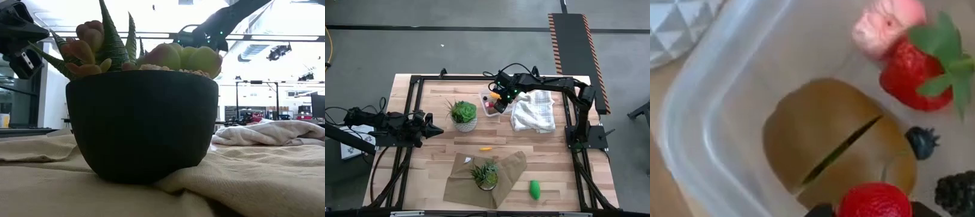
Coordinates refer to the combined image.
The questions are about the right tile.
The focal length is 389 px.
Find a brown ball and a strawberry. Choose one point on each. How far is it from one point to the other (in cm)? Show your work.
Brown ball: pixel (829, 152), depth ≈ 14.4 cm
Strawberry: pixel (921, 72), depth ≈ 15.0 cm
Offset across the image ≈ 4.7 cm
Depth offset = 15.0 - 14.4 = 0.6 cm
Total distance = sqrt(offset across the image^2 + depth offset^2) = sqrt(4.7^2 + 0.6^2) = 4.7 cm
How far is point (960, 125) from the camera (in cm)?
17.6
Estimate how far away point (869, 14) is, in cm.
16.2
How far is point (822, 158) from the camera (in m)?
0.145
